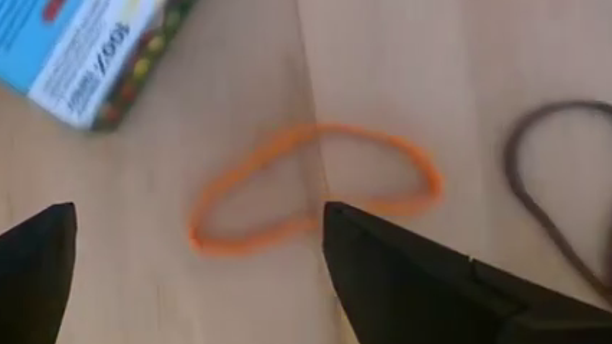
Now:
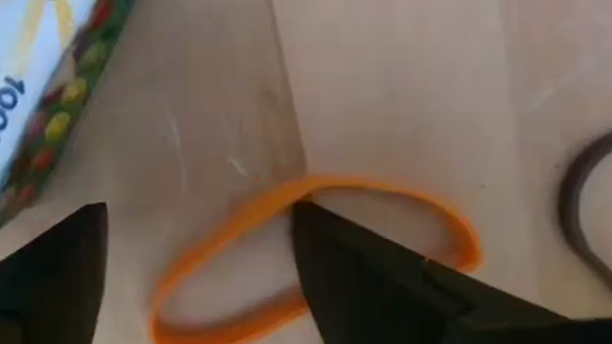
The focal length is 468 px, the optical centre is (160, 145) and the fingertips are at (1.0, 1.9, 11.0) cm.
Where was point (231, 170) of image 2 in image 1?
[259, 114]
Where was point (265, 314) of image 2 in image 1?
[278, 229]
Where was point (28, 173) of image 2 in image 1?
[119, 98]
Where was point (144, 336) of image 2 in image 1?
[184, 239]
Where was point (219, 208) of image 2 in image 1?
[248, 142]
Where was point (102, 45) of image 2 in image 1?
[178, 15]
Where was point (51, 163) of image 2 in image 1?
[133, 95]
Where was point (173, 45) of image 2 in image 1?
[225, 22]
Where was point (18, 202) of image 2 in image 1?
[110, 117]
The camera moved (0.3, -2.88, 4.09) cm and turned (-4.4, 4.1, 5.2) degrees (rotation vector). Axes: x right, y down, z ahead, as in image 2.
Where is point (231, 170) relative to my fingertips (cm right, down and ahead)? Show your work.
Same point in image 1: (259, 114)
Lens distortion: small
Corrected for the turn = (259, 114) rotated by (4.4, -4.1, -5.2) degrees = (220, 71)
Shift in y = 71 - 170 = -99 px
Pixels from centre = 71 - 145 = -74 px
Depth = (focal length * move down - pixels from centre * move ahead) / shift = (468 * (-2.88) - (-74) * 4.09) / (-99) = (-1347.84 - (-302.66)) / (-99) = -1045.18 / (-99) = 10.6 cm
Right of the camera = (x - centre x) * depth / focal length = (231 - 160) * 10.6 / 468 = 1.6 cm
Down from the camera = (y - centre y) * depth / focal length = (170 - 145) * 10.6 / 468 = 0.6 cm
From the fingertips = (right, down, depth) - fingertips = (1.6, 0.6, 10.6) - (1.0, 1.9, 11.0) = (0.6, -1.3, -0.4) cm
Between the fingers? maybe
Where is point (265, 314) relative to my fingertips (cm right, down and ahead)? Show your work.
Same point in image 1: (278, 229)
Lens distortion: small
Corrected for the turn = (278, 229) rotated by (4.4, -4.1, -5.2) degrees = (247, 182)
Shift in y = 182 - 314 = -132 px
Pixels from centre = 182 - 145 = 37 px
Depth = (focal length * move down - pixels from centre * move ahead) / shift = (468 * (-2.88) - 37 * 4.09) / (-132) = (-1347.84 - 151.33) / (-132) = -1499.17 / (-132) = 11.4 cm
Right of the camera = (x - centre x) * depth / focal length = (265 - 160) * 11.4 / 468 = 2.6 cm
Down from the camera = (y - centre y) * depth / focal length = (314 - 145) * 11.4 / 468 = 4.1 cm
From the fingertips = (right, down, depth) - fingertips = (2.6, 4.1, 11.4) - (1.0, 1.9, 11.0) = (1.6, 2.2, 0.4) cm
Between the fingers? no
